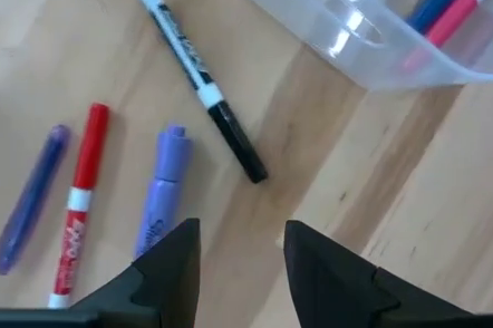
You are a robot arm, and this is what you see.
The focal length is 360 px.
How far ahead, along the approach direction, is the white-barrelled black-capped pen near (209, 94) from the gripper fingers? Approx. 9.4 cm.
How far ahead, along the approach direction, is the red pen near (95, 132) from the gripper fingers? Approx. 9.3 cm.
How far do I shift left or right to line up with the red pen near (95, 132)? I'd say 7.5 cm to the left.
